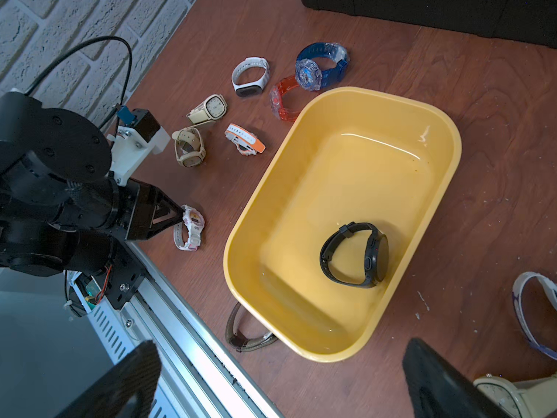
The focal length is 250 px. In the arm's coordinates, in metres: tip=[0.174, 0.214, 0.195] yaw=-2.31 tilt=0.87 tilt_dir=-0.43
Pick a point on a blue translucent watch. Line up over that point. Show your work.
Blue translucent watch: at (313, 79)
Going straight down, the gripper lands at: (346, 328)
Gap right in the image ≈ -0.020 m
Gap up in the image ≈ 0.292 m
Image right, in the arm's axes = (cos(yaw), sin(yaw)) = (cos(-2.31), sin(-2.31)) = (-0.674, -0.739)
Image up, in the arm's axes = (-sin(yaw), cos(yaw)) = (0.739, -0.674)
Move = gap right · image right + gap up · image up = -0.020 · (-0.674, -0.739) + 0.292 · (0.739, -0.674) = (0.229, -0.182) m
Goal = tip + move = (0.174, 0.214) + (0.229, -0.182) = (0.403, 0.032) m
Length of the move = √(0.229² + (-0.182)²) = 0.293 m
Already lined up (within 0.02 m)? 0.293 ≥ 0.02, so no
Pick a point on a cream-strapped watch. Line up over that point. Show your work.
Cream-strapped watch: at (192, 217)
Going straight down, the gripper lands at: (346, 328)
Gap right in the image ≈ -0.204 m
Gap up in the image ≈ 0.130 m
Image right, in the arm's axes = (cos(yaw), sin(yaw)) = (cos(-2.31), sin(-2.31)) = (-0.674, -0.739)
Image up, in the arm's axes = (-sin(yaw), cos(yaw)) = (0.739, -0.674)
Move = gap right · image right + gap up · image up = -0.204 · (-0.674, -0.739) + 0.130 · (0.739, -0.674) = (0.234, 0.063) m
Goal = tip + move = (0.174, 0.214) + (0.234, 0.063) = (0.408, 0.277) m
Length of the move = √(0.234² + 0.063²) = 0.242 m
Already lined up (within 0.02 m)? 0.242 ≥ 0.02, so no
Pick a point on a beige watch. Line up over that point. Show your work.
Beige watch: at (529, 399)
Going straight down, the gripper lands at: (346, 328)
Gap right in the image ≈ 0.131 m
Gap up in the image ≈ -0.038 m
Image right, in the arm's axes = (cos(yaw), sin(yaw)) = (cos(-2.31), sin(-2.31)) = (-0.674, -0.739)
Image up, in the arm's axes = (-sin(yaw), cos(yaw)) = (0.739, -0.674)
Move = gap right · image right + gap up · image up = 0.131 · (-0.674, -0.739) + (-0.038) · (0.739, -0.674) = (-0.116, -0.071) m
Goal = tip + move = (0.174, 0.214) + (-0.116, -0.071) = (0.058, 0.143) m
Length of the move = √((-0.116)² + (-0.071)²) = 0.136 m
Already lined up (within 0.02 m)? 0.136 ≥ 0.02, so no
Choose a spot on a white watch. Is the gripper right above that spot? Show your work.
White watch: at (210, 111)
Going straight down, the gripper lands at: (346, 328)
Gap right in the image ≈ -0.200 m
Gap up in the image ≈ 0.307 m
Image right, in the arm's axes = (cos(yaw), sin(yaw)) = (cos(-2.31), sin(-2.31)) = (-0.674, -0.739)
Image up, in the arm's axes = (-sin(yaw), cos(yaw)) = (0.739, -0.674)
Move = gap right · image right + gap up · image up = -0.200 · (-0.674, -0.739) + 0.307 · (0.739, -0.674) = (0.362, -0.059) m
Goal = tip + move = (0.174, 0.214) + (0.362, -0.059) = (0.536, 0.155) m
Length of the move = √(0.362² + (-0.059)²) = 0.367 m
Lined up (within 0.02 m)? 0.367 ≥ 0.02, so no
